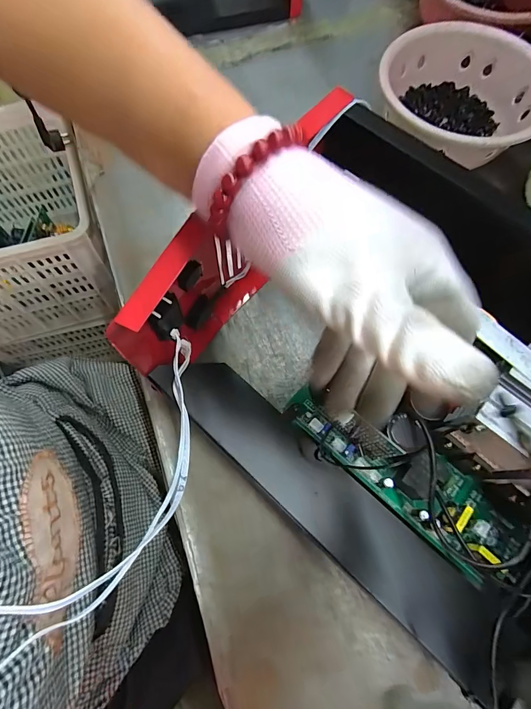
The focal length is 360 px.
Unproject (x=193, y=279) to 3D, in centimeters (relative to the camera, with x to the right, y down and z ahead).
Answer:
(-5.3, -5.4, 25.6)

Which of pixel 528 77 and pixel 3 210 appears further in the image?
pixel 3 210

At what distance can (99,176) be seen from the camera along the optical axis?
0.41 metres

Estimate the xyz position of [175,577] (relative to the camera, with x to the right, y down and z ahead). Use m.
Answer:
(-0.097, 0.238, 0.370)

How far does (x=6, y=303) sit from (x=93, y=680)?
68.3 centimetres

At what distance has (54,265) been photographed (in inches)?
25.88

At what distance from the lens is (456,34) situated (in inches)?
16.63

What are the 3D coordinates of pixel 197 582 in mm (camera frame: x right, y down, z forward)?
(-55, 182, 280)

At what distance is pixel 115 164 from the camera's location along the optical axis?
16.31 inches

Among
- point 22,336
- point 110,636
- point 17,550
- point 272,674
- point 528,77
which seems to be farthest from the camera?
point 22,336

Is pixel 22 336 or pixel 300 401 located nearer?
pixel 300 401

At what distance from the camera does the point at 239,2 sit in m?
0.53

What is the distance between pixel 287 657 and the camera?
0.27 metres

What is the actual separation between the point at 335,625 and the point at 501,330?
9.85 inches

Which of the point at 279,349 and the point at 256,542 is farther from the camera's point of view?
the point at 279,349

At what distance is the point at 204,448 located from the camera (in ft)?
1.05

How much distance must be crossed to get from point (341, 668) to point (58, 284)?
759 mm

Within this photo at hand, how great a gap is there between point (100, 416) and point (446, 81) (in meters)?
0.58

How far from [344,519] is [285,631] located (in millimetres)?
99

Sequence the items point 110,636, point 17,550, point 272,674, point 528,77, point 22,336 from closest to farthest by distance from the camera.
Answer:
point 17,550 < point 272,674 < point 110,636 < point 528,77 < point 22,336

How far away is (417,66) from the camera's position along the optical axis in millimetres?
440

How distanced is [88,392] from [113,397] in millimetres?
31

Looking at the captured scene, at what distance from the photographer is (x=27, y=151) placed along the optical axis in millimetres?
767
